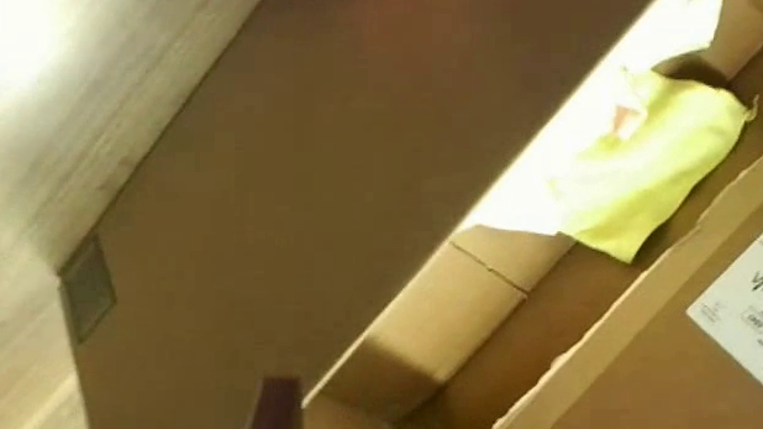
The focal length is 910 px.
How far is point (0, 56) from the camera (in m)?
0.517
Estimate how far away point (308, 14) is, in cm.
50.6
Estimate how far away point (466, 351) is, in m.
0.815
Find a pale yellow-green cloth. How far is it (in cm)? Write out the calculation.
Position in the image: (622, 186)
Edges: (584, 243), (697, 83)
Size in the image = √((697 − 584)² + (243 − 83)²) = 196 px
Actual size ≈ 15.1 cm
Distance from the camera = focal length × actual size ÷ size in the image = 910 × 15.1 ÷ 196 = 70.1 cm
